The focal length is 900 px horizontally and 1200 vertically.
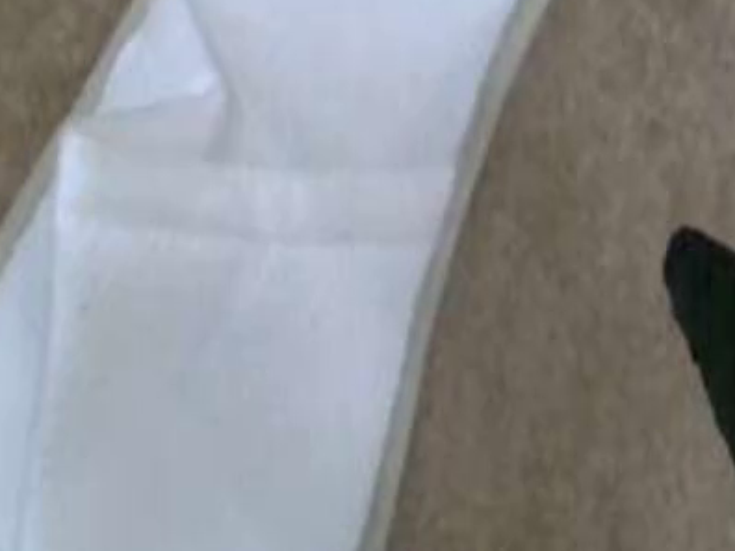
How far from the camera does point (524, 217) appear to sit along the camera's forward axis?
239mm

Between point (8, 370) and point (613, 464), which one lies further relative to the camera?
point (613, 464)

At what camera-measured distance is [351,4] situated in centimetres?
21.5

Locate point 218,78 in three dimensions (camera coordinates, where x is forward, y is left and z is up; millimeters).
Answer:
(207, 36, 35)

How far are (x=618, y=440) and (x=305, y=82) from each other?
0.103 m

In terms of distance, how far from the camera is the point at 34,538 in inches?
7.29

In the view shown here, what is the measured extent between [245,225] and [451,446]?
6.9cm

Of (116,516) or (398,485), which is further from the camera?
(398,485)

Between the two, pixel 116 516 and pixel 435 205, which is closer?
pixel 116 516

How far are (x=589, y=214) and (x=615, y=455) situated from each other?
0.046 m

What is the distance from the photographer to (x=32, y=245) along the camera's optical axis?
19.6cm

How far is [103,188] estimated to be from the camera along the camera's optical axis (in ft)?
0.631

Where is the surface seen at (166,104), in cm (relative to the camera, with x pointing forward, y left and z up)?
(20.3, 4.7, 3.0)

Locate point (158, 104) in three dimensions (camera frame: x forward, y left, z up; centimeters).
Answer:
(20.3, 4.9, 3.0)

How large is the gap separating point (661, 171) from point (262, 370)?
0.377 feet

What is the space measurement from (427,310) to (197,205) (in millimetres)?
61

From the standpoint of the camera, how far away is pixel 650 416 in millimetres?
237

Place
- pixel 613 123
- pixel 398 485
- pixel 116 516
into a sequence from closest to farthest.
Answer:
pixel 116 516 < pixel 398 485 < pixel 613 123

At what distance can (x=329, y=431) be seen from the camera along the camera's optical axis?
0.661ft

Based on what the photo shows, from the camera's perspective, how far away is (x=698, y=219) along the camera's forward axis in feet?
0.809

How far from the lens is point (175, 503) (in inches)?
7.53

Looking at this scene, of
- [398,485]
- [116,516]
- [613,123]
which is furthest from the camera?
[613,123]

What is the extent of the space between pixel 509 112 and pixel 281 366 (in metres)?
0.085
